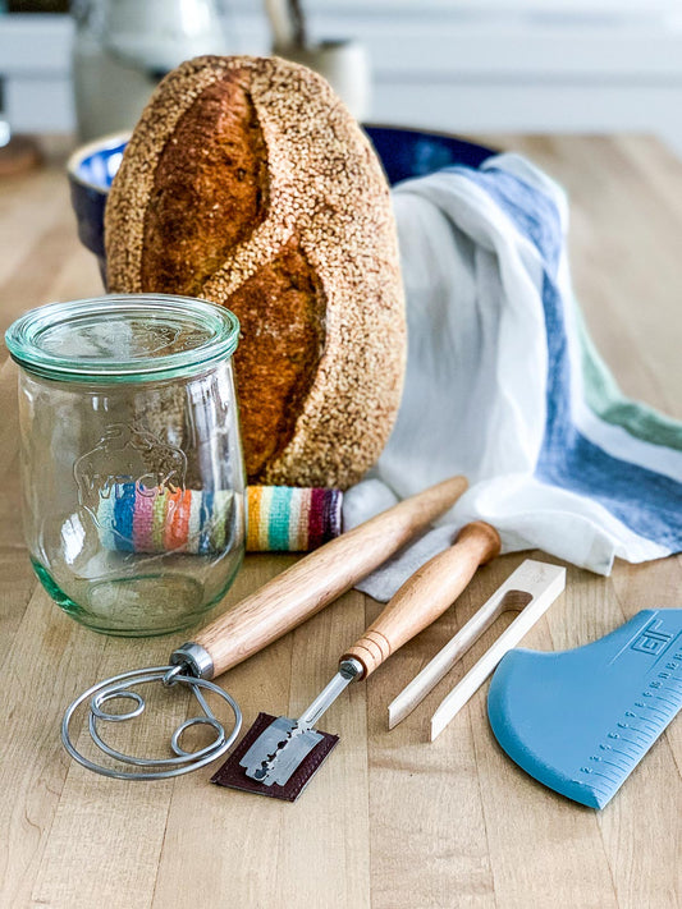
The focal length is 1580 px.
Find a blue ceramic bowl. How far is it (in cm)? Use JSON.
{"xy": [385, 142], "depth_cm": 113.8}
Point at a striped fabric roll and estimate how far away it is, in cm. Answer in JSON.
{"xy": [213, 517], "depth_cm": 75.3}
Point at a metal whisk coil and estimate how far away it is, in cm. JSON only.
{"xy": [138, 701], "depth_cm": 70.9}
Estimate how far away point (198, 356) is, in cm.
69.8
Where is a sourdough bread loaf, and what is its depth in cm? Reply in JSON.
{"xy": [270, 256], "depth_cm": 82.3}
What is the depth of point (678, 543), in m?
0.853
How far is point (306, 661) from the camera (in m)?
0.742
